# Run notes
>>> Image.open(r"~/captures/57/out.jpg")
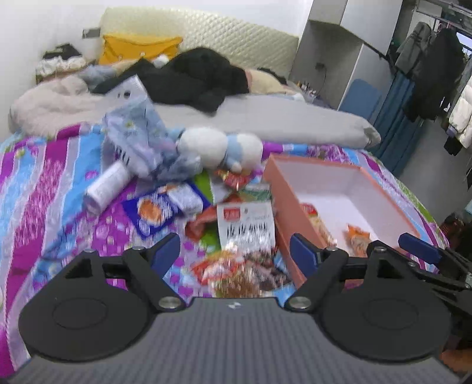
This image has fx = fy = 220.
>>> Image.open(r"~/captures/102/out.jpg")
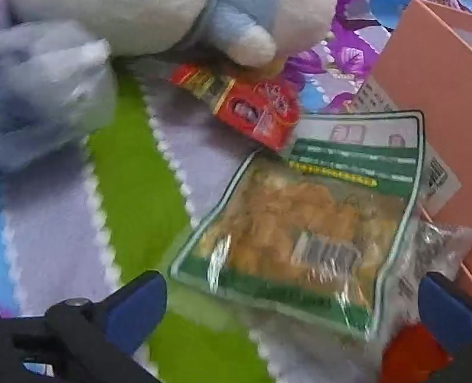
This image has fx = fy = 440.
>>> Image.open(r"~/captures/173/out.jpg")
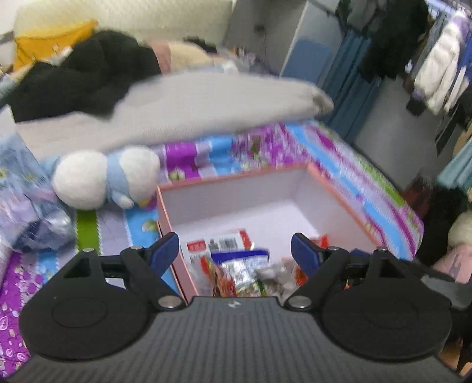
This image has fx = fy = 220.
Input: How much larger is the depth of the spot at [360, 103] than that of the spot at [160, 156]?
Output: Roughly 59.0 inches
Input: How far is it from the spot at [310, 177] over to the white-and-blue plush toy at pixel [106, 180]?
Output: Roughly 16.6 inches
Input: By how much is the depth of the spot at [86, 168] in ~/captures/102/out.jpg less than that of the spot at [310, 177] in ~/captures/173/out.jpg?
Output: 10.5 inches
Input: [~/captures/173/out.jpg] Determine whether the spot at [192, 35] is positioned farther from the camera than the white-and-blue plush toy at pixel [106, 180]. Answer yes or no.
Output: Yes
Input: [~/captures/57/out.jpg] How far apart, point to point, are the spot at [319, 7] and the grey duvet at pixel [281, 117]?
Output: Roughly 64.3 inches
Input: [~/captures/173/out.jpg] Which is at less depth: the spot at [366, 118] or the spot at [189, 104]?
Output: The spot at [189, 104]
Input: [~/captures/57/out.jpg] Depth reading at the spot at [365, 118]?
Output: Roughly 66.8 inches
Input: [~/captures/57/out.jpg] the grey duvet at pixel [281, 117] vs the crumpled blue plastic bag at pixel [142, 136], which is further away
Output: The grey duvet
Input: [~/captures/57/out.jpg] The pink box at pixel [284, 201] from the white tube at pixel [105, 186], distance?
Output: Roughly 14.6 inches
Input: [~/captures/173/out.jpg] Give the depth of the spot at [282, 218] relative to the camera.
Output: Roughly 19.9 inches
